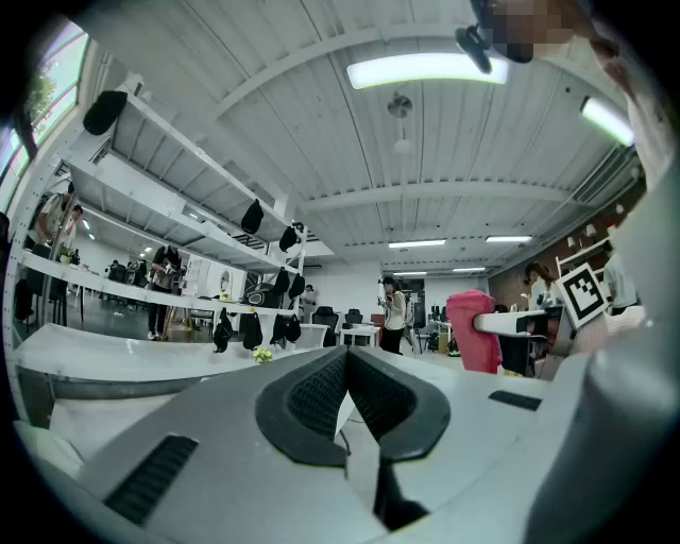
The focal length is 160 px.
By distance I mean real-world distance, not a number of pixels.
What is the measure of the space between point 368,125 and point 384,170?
28.24 inches

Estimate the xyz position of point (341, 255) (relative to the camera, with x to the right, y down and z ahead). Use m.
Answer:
(-0.068, -0.423, 4.831)

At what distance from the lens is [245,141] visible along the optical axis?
1.443 m

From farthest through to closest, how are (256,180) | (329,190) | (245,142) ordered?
(329,190), (256,180), (245,142)

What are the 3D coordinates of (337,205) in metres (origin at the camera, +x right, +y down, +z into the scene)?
(-0.110, -1.082, 2.601)

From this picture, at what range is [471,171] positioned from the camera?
1.734m

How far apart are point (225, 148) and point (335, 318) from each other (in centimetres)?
309.0

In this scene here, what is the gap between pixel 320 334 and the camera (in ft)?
5.985

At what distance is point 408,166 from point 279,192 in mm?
1865

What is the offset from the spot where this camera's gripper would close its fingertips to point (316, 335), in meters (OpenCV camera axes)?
(-0.335, 0.724, 1.685)

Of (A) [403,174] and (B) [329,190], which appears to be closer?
(A) [403,174]

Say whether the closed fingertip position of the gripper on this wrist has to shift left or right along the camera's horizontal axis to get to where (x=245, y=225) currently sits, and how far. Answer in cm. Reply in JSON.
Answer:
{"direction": "left", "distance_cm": 72.6}

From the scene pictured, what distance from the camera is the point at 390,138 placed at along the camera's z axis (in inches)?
60.02

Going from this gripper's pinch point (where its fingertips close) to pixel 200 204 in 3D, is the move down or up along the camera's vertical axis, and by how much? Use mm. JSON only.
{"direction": "up", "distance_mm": 653}

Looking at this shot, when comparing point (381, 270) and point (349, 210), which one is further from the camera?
point (381, 270)

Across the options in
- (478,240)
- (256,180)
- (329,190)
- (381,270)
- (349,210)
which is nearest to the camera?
(256,180)

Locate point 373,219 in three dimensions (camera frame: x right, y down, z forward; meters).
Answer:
(0.626, -1.061, 3.278)

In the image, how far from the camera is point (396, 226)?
11.501 feet

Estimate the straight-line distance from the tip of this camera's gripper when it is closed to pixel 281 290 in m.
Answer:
1.352

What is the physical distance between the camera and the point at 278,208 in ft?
7.219

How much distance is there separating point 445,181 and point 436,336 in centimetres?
400.2

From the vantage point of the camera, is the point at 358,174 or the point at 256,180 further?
the point at 358,174

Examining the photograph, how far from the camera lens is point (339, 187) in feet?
7.988

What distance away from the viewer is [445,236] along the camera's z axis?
3663mm

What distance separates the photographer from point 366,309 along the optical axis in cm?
515.6

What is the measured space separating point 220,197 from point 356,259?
4.813 meters

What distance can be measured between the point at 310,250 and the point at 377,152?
3768 millimetres
